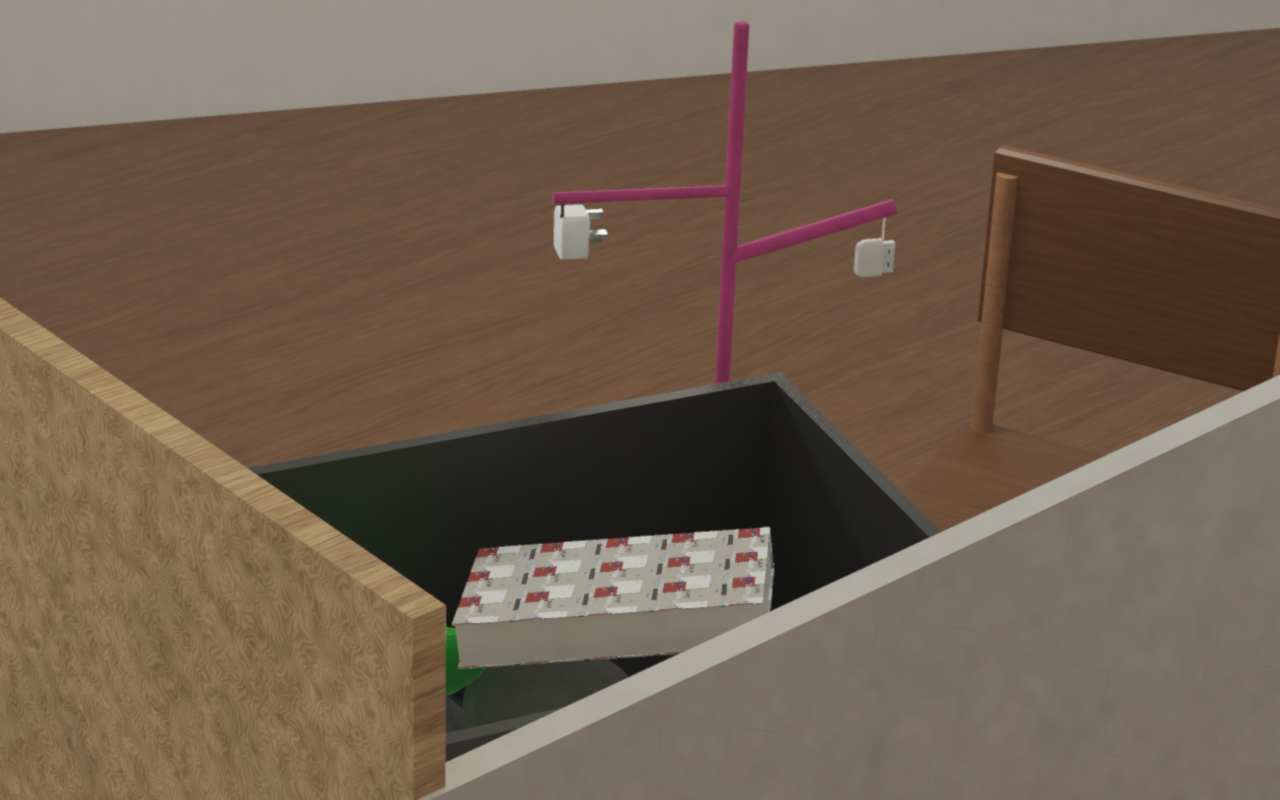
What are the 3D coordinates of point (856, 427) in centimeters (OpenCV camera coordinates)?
(35.4, 4.5, 463.8)

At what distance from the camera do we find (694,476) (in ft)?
7.779

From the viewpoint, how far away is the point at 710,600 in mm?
2063

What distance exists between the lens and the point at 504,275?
509.1cm

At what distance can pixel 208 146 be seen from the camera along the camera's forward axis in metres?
5.553

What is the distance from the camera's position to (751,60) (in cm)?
598.2

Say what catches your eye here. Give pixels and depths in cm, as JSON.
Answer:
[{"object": "book", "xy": [611, 597], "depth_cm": 208.9}]

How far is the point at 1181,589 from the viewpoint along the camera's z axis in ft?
6.012

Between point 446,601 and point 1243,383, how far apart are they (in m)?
1.480

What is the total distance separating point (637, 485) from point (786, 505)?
0.424 feet

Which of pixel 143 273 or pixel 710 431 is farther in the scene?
pixel 143 273

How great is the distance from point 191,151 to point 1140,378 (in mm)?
1917

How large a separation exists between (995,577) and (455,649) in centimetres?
57.4

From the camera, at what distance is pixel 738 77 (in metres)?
2.341

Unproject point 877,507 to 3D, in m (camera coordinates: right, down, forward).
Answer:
(0.186, 0.084, 2.220)

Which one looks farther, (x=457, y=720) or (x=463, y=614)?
(x=457, y=720)

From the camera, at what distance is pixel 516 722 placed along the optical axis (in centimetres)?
191.5
